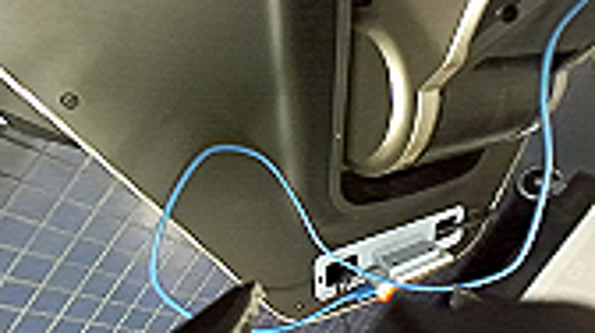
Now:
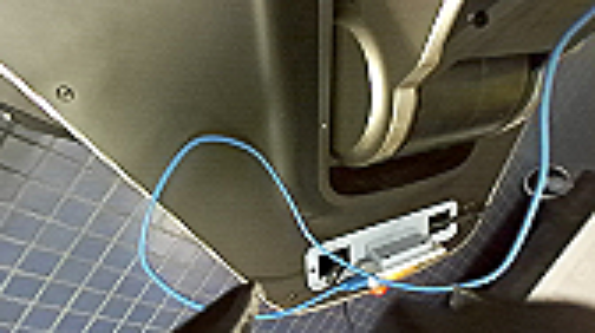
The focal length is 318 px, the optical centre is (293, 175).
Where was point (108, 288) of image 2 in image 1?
[103, 293]
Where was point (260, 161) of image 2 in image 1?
[271, 170]
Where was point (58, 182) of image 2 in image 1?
[52, 186]
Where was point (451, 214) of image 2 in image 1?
[456, 221]
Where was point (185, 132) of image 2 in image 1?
[196, 142]
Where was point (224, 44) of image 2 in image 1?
[237, 49]
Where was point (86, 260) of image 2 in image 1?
[81, 265]
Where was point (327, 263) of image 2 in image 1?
[334, 273]
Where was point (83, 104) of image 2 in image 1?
[89, 112]
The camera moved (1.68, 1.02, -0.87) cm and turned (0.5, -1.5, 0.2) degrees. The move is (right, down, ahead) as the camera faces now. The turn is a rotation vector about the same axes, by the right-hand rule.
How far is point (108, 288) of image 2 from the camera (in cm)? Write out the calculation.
In image 1: (103, 293)
Lens distortion: small
Corrected for the turn = (103, 293) rotated by (-0.5, 1.5, -0.2) degrees = (114, 295)
Shift in y = 295 − 288 = 7 px, too small to triangulate
Estimated depth ≈ 59.3 cm
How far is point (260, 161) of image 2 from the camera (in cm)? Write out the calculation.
In image 1: (271, 170)
Lens distortion: small
Corrected for the turn = (271, 170) rotated by (-0.5, 1.5, -0.2) degrees = (279, 173)
Shift in x = 279 − 260 = 19 px
Pixels from centre = 279 − 293 = -14 px
Depth = (focal length × move right − pixels from centre × move ahead) ÷ shift = (318 × 1.68 − (-14) × (-0.87)) ÷ 19 = (534.24 − 12.18) ÷ 19 = 522.06 ÷ 19 = 27.5 cm
